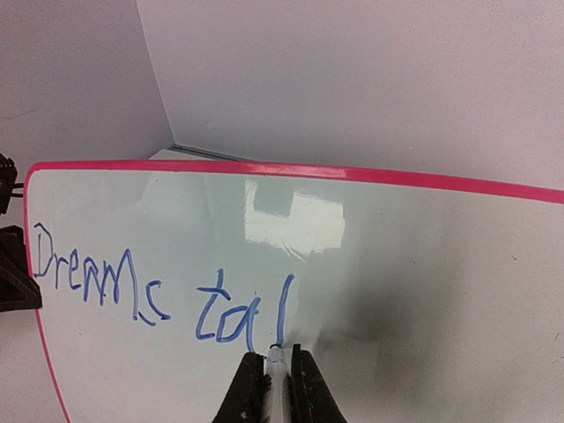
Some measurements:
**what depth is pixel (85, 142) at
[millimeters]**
572 millimetres

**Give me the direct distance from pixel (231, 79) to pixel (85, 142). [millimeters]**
350 millimetres

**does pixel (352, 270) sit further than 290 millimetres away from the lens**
No

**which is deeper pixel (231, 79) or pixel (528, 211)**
Pixel (231, 79)

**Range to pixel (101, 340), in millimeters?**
174 millimetres

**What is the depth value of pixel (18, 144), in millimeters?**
437 millimetres

